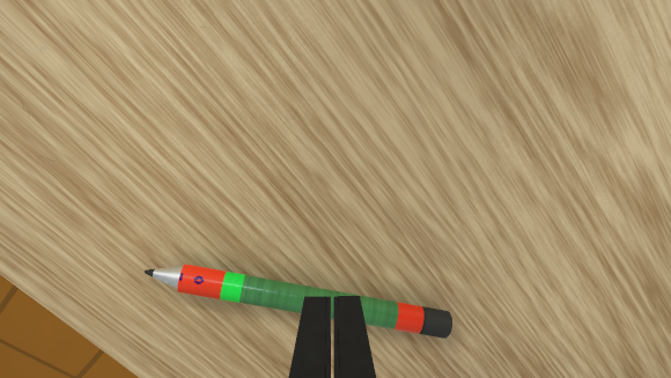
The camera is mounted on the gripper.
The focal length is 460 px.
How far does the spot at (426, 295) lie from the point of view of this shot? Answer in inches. 8.3
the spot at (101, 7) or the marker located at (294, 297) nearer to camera spot at (101, 7)
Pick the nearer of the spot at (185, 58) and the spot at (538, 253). spot at (185, 58)
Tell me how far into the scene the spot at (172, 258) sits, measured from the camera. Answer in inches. 8.0
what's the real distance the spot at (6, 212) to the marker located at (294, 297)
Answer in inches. 4.9
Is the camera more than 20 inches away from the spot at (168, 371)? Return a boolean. false
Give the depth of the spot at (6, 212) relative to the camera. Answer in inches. 7.6
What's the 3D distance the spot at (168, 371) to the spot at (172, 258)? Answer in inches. 2.9
